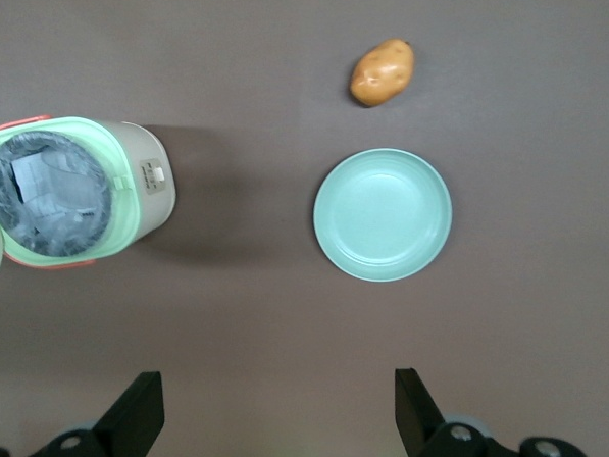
Which object, the surface at (349,78) or the surface at (488,421), has more distance to the camera?
=> the surface at (488,421)
Which of the surface at (207,316) and the surface at (141,408) is at the front, depth-wise?
=> the surface at (141,408)
Please verify whether the lens is less than 30 centimeters from the surface at (381,75).
=> no
From the camera, how far is the surface at (503,205)?
=> 58.3 centimeters
The surface at (187,452) is how far from the camera?
=> 71.3 centimeters
Between the surface at (381,75) and the surface at (503,205), what's the distance?
=> 26.9 centimeters
